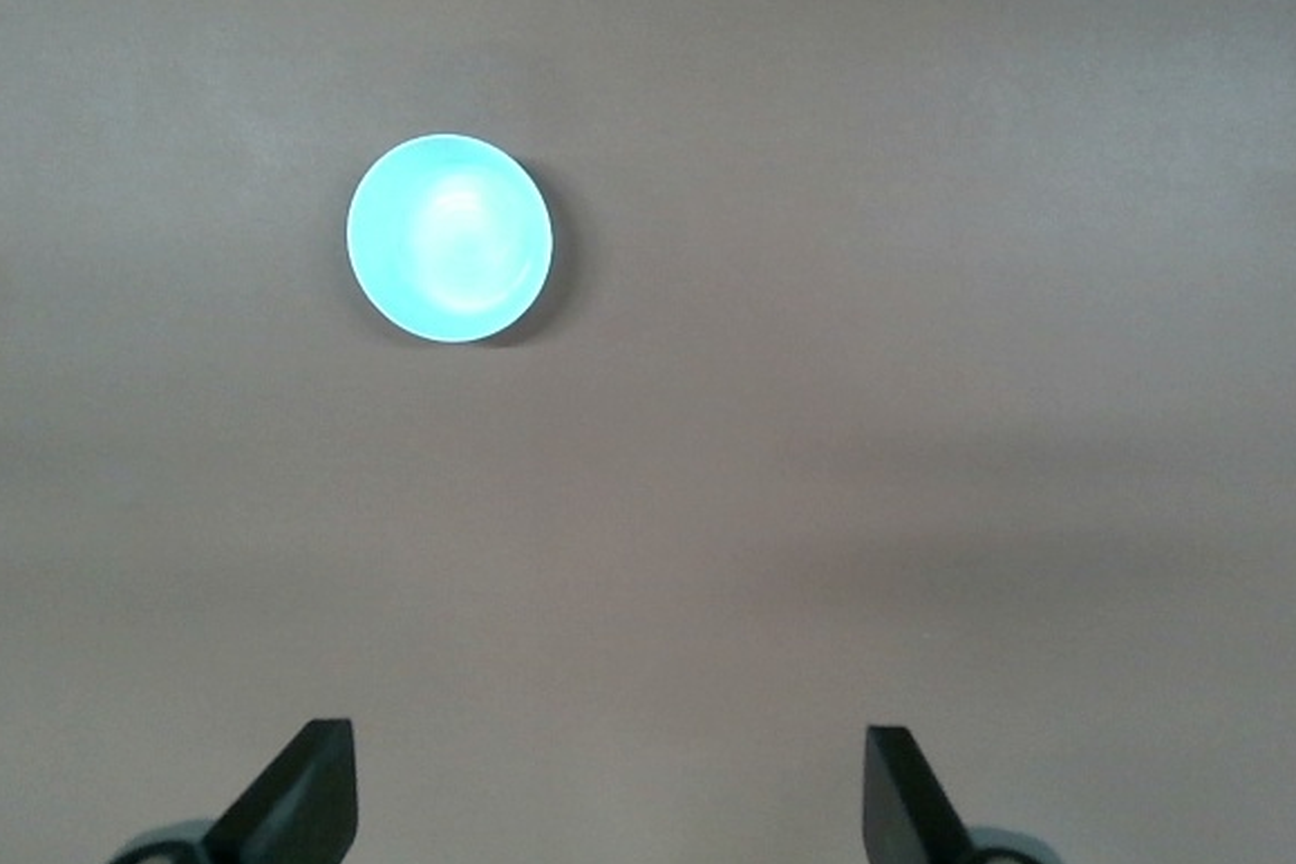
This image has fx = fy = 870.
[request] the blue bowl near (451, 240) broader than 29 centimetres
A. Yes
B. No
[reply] B.
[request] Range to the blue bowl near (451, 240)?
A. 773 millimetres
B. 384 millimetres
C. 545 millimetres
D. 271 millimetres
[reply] C.
